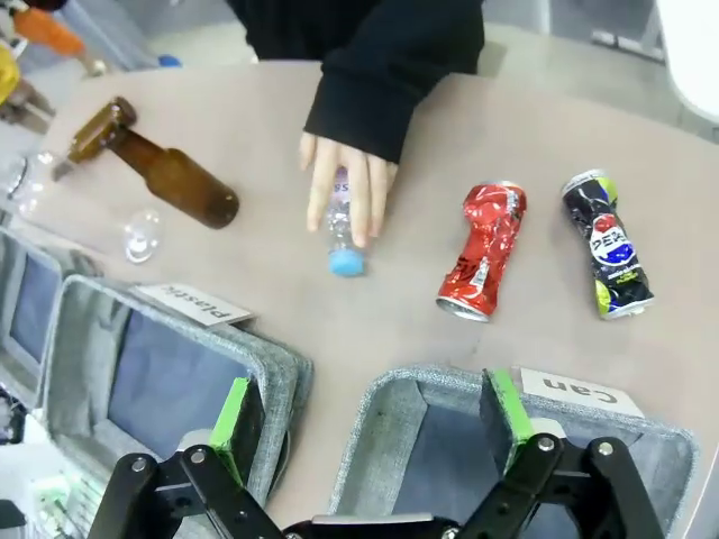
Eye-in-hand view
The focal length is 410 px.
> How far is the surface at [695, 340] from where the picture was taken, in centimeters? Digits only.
30.4
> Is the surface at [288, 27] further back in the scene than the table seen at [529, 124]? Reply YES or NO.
YES.
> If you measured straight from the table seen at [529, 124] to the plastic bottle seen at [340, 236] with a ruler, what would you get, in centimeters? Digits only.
23.9
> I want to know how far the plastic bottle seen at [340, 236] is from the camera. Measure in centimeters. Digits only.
41.1
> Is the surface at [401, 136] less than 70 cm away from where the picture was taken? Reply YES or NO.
YES.
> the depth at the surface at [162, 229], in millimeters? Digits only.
493
